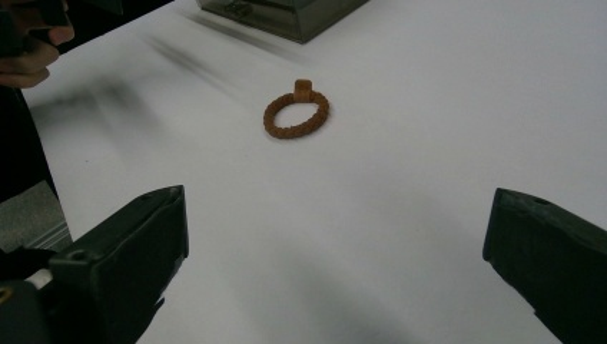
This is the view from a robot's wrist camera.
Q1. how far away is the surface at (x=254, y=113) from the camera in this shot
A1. The camera is 26.5 cm from the surface at (x=254, y=113).

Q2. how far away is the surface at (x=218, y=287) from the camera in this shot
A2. The camera is 17.3 cm from the surface at (x=218, y=287).

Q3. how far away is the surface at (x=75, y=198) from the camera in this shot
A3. The camera is 25.1 cm from the surface at (x=75, y=198).

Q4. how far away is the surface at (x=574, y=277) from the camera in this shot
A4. The camera is 6.5 cm from the surface at (x=574, y=277).

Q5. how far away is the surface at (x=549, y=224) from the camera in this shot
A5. The camera is 7.0 cm from the surface at (x=549, y=224).

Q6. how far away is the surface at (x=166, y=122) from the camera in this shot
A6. The camera is 28.9 cm from the surface at (x=166, y=122).

